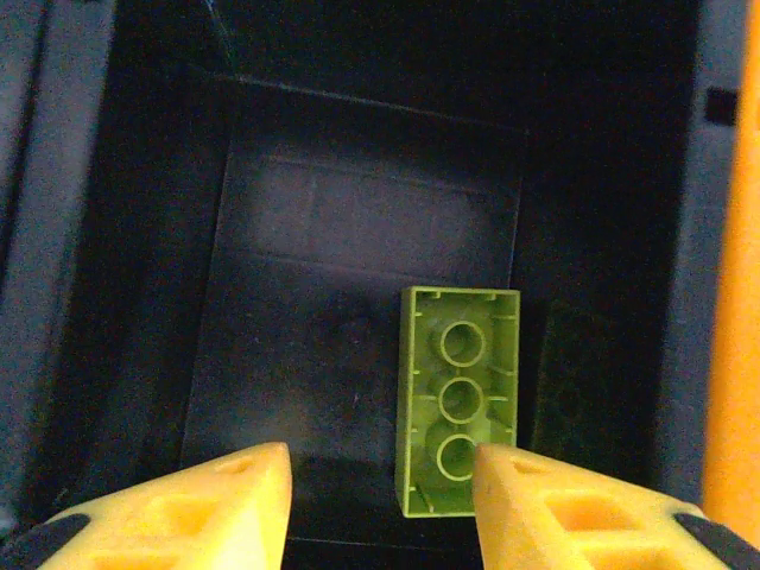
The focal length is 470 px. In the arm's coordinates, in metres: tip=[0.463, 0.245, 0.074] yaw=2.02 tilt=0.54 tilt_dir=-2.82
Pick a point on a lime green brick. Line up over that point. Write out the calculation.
Lime green brick: pixel (458, 398)
Going straight down, the gripper lands at: (368, 414)
Error right in the picture ~ 0.025 m
Error up in the picture ~ 0.007 m
Picture right, in the arm's axes = (cos(yaw), sin(yaw)) = (cos(2.02), sin(2.02)) = (-0.434, 0.901)
Picture up, in the arm's axes = (-sin(yaw), cos(yaw)) = (-0.901, -0.434)
Move = error right * picture right + error up * picture up = 0.025 * (-0.434, 0.901) + 0.007 * (-0.901, -0.434) = (-0.017, 0.019) m
Target = tip + move = (0.463, 0.245) + (-0.017, 0.019) = (0.446, 0.264) m
Distance to move = sqrt((-0.017)**2 + 0.019**2) = 0.025 m
Lined up before the move (within 0.02 m)? 0.025 >= 0.02, so no
